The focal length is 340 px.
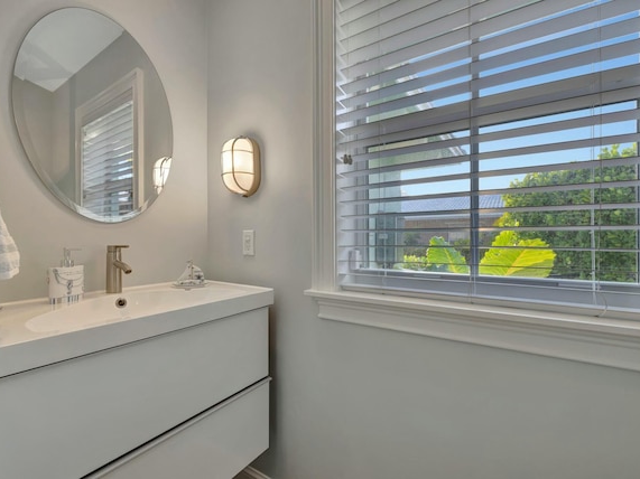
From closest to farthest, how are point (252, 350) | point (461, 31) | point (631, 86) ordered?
point (631, 86) → point (461, 31) → point (252, 350)

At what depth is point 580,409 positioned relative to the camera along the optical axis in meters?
0.84

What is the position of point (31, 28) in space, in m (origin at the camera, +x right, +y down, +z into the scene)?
(-0.94, -0.69, 1.07)

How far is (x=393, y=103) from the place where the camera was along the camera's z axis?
1127 millimetres

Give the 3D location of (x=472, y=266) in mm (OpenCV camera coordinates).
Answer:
(446, 80, 1001)

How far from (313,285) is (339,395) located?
40 centimetres

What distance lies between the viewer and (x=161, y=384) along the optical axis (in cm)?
93

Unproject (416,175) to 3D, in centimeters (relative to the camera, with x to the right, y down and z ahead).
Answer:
(31, -21, 111)

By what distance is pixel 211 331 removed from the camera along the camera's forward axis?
1.06 m

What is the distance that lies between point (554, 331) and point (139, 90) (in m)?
1.65

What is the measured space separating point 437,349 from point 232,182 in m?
0.98

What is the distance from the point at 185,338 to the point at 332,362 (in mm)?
529

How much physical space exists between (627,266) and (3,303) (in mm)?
1730

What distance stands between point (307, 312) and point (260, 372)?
0.93ft

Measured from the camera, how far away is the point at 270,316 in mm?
1395

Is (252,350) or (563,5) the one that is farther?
(252,350)

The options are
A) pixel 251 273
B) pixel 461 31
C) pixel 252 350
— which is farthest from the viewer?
pixel 251 273

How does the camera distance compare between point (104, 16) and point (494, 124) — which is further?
point (104, 16)

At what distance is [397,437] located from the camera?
1.10 metres

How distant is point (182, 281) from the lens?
4.50 feet

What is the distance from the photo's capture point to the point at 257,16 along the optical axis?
142 cm

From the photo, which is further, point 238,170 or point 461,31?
point 238,170

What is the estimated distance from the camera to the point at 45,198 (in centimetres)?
111
